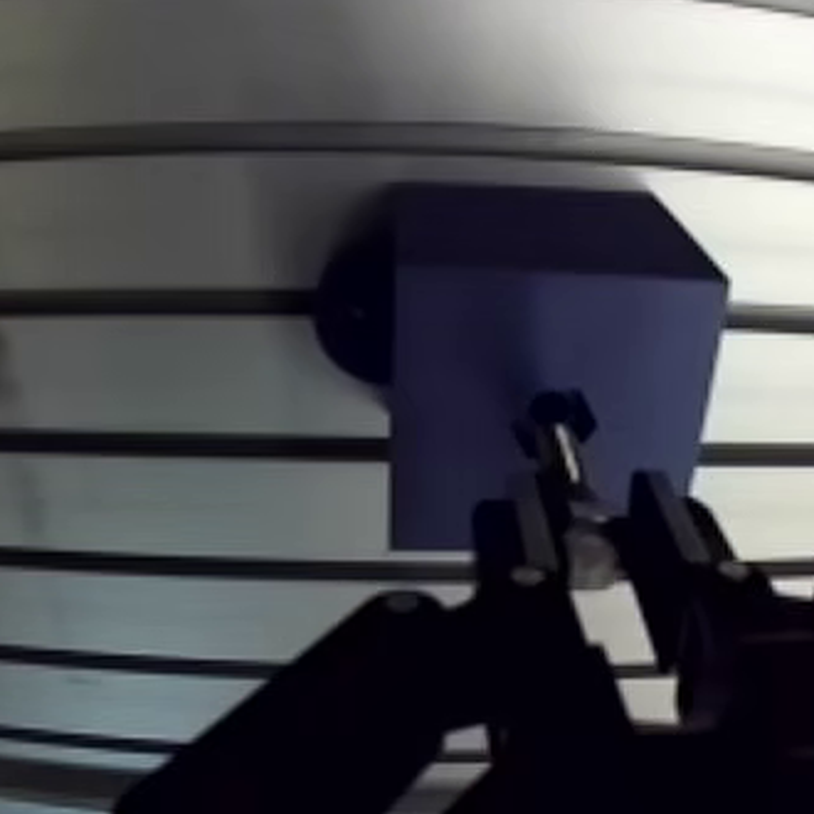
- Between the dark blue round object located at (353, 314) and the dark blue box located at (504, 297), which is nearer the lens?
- It looks like the dark blue box is nearer.
